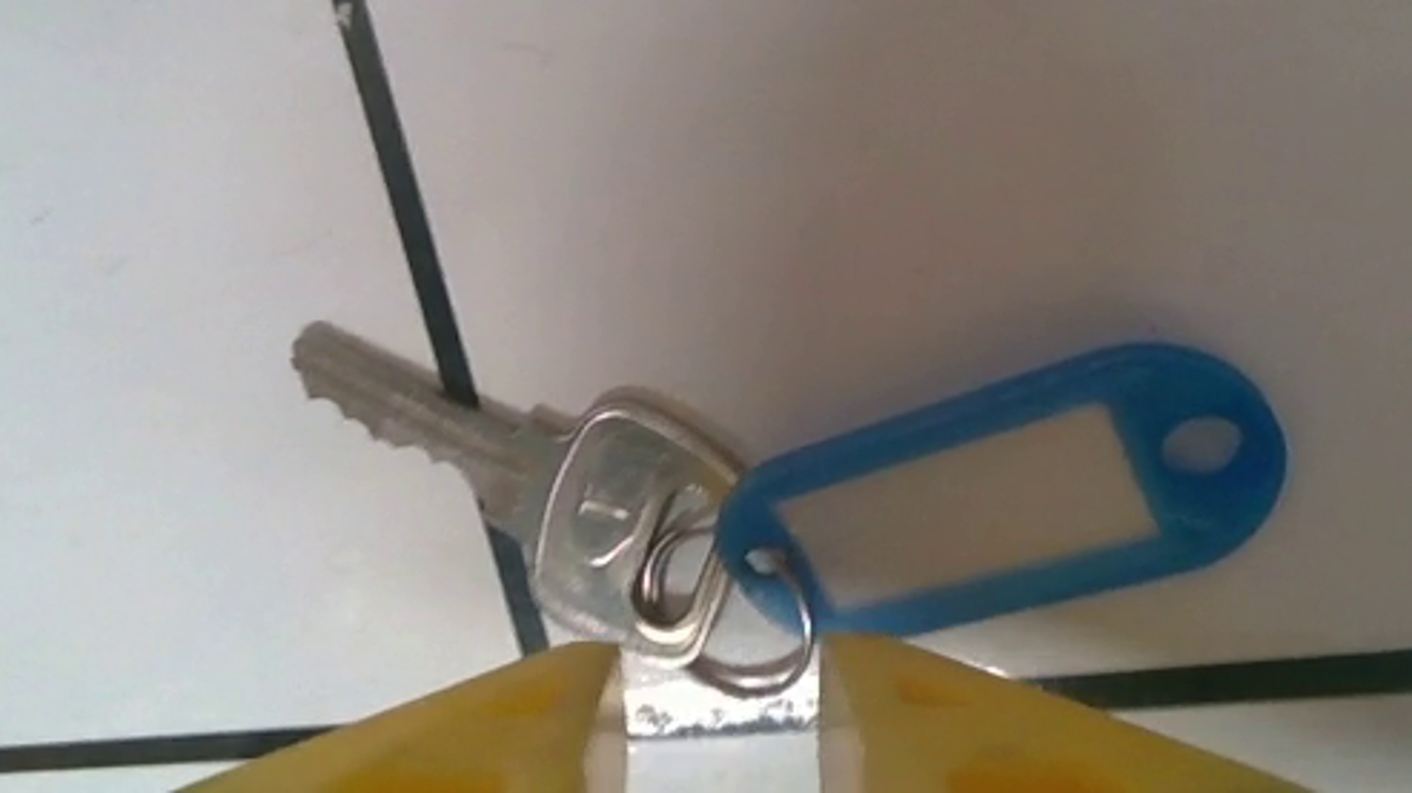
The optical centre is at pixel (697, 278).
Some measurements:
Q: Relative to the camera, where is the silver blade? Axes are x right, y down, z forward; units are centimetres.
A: -2.0, 1.7, 11.7
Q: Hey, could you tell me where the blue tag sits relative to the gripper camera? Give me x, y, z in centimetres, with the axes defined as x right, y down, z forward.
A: 3.5, 1.6, 9.6
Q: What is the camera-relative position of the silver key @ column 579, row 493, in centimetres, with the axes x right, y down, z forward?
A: -1.2, 2.2, 11.5
